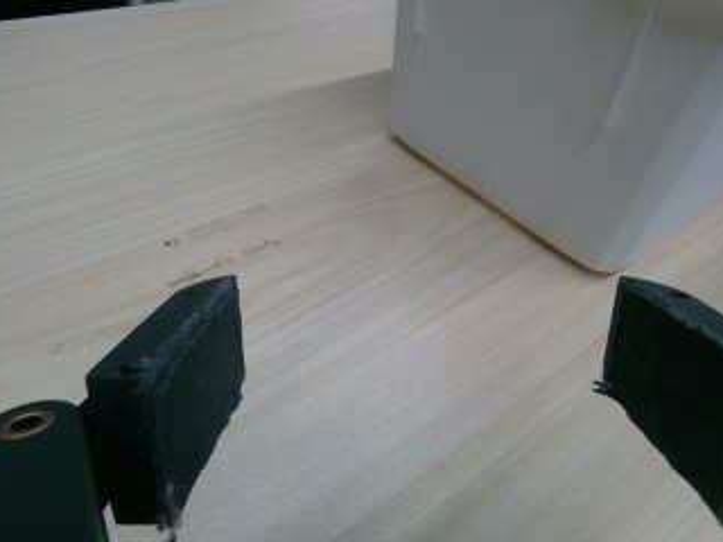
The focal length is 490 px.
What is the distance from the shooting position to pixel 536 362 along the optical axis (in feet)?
0.617

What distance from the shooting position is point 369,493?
0.152 m

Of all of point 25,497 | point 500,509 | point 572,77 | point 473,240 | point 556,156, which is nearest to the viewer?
point 25,497

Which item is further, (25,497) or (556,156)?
(556,156)

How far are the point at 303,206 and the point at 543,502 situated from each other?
0.166 metres

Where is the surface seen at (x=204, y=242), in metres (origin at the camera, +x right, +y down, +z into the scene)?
(-0.071, -0.013, 0.225)

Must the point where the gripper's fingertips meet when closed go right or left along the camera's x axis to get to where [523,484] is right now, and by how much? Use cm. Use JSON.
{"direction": "right", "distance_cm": 3.8}

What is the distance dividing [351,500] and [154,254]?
5.36 inches

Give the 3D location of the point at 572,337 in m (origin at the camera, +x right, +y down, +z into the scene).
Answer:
(0.087, 0.027, 0.198)

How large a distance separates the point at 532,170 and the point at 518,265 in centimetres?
4.4

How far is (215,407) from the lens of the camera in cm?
8.6

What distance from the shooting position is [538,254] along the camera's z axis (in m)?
0.232

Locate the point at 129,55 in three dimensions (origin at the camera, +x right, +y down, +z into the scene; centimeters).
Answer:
(-16.6, -15.5, 35.7)

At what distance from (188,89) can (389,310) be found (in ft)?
0.730

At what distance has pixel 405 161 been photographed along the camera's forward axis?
11.05 inches

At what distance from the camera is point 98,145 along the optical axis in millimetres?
275

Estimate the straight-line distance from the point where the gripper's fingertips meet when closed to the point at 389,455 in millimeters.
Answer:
71

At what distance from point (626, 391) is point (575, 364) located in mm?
102

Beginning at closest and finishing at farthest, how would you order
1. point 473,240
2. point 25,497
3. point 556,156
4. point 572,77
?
point 25,497
point 572,77
point 556,156
point 473,240

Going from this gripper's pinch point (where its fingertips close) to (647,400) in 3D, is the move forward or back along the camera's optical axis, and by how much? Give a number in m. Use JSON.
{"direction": "back", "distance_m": 0.026}

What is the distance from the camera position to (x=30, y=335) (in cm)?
18.6

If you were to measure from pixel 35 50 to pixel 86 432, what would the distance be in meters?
0.390

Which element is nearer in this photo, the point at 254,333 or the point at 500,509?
the point at 500,509

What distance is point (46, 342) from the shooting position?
7.25 inches

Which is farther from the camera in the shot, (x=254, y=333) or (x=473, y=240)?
(x=473, y=240)

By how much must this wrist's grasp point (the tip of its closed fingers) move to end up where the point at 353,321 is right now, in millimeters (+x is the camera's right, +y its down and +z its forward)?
(-17, 13, 85)

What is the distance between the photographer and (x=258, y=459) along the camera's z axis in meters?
0.158
